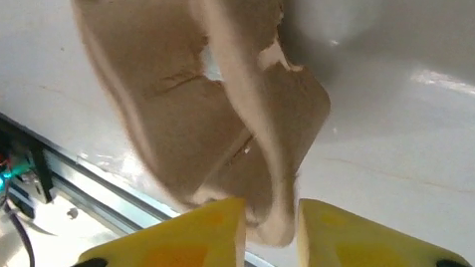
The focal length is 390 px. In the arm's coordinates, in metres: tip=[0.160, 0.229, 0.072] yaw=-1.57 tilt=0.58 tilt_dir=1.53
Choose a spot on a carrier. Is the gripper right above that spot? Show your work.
Carrier: at (179, 88)
Where the gripper would land: (275, 213)
Error right in the image: about -0.068 m
Error up in the image: about 0.000 m
Image right, in the arm's axes = (cos(yaw), sin(yaw)) = (cos(-1.57), sin(-1.57)) = (0.001, -1.000)
Image up, in the arm's axes = (-sin(yaw), cos(yaw)) = (1.000, 0.001)
Move = error right * image right + error up * image up = -0.068 * (0.001, -1.000) + 0.000 * (1.000, 0.001) = (0.000, 0.068) m
Target = tip + move = (0.160, 0.229) + (0.000, 0.068) = (0.160, 0.297) m
Distance to move = sqrt(0.000^2 + 0.068^2) = 0.068 m
Lined up (within 0.02 m)? 0.068 >= 0.02, so no
